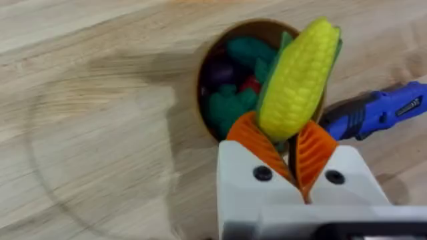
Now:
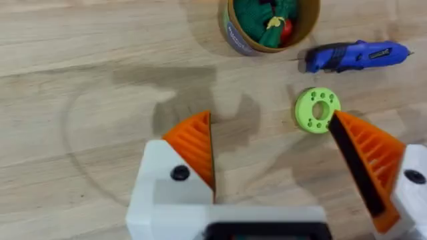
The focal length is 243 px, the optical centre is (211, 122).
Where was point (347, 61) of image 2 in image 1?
[368, 125]
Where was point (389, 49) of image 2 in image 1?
[420, 97]
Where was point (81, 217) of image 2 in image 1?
out of view
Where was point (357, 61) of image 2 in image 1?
[381, 123]
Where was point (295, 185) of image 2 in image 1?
out of view
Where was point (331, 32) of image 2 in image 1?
[340, 85]
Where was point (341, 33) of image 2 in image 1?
[352, 84]
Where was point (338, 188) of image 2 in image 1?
out of view
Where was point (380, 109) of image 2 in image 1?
[414, 163]
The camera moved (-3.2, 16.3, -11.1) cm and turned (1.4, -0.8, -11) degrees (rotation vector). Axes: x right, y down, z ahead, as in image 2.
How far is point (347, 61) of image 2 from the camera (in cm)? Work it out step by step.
In image 1: (368, 125)
Lens distortion: small
Without the rotation = (368, 125) rotated by (-1.4, 0.8, 11) degrees = (369, 162)
Parallax in y = 162 - 61 = 101 px
Pixels from centre = 162 - 122 = 40 px
Depth = (focal length * move down - pixels from centre * move ahead) / parallax = (243 * 16.3 - 40 * (-11.1)) / 101 = (3960.9 - (-444)) / 101 = 4404.9 / 101 = 43.6 cm
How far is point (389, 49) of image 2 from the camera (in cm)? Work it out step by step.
In image 1: (420, 97)
Lens distortion: small
Without the rotation = (420, 97) rotated by (-1.4, 0.8, 11) degrees = (426, 144)
Parallax in y = 144 - 49 = 95 px
Pixels from centre = 144 - 122 = 22 px
Depth = (focal length * move down - pixels from centre * move ahead) / parallax = (243 * 16.3 - 22 * (-11.1)) / 95 = (3960.9 - (-244.2)) / 95 = 4205.1 / 95 = 44.3 cm
